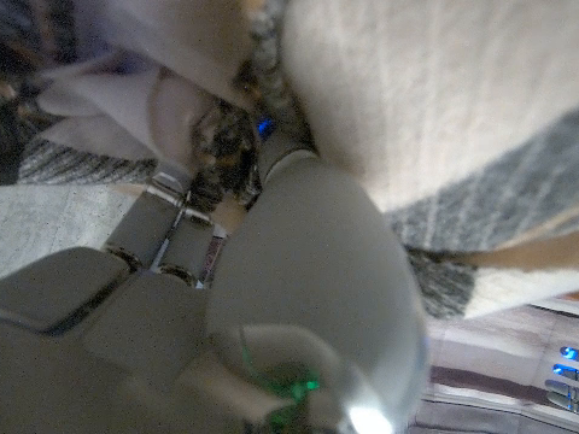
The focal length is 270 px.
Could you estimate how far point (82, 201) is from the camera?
554 mm

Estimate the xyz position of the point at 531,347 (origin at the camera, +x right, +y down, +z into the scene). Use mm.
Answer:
(528, 269, 656)

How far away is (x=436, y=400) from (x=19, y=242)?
0.878m

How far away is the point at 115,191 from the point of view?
2.210 feet

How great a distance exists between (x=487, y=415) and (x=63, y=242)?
3.297 ft

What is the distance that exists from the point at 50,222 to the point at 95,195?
13.9 centimetres

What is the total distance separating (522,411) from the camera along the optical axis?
0.671 metres

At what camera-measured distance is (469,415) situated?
25.09 inches

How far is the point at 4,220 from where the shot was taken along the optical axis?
1.236 feet

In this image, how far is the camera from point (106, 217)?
2.156 ft

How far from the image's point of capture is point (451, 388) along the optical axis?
630 millimetres

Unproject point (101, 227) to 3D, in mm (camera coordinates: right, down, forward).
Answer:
(-493, 25, 644)

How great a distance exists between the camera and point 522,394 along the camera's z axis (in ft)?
2.184

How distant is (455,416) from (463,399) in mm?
39

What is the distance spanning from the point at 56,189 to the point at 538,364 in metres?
1.085

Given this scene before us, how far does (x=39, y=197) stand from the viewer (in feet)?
1.431

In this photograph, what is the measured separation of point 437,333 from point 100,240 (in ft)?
2.752

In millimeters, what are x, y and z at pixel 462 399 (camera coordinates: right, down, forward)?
(378, 376, 635)
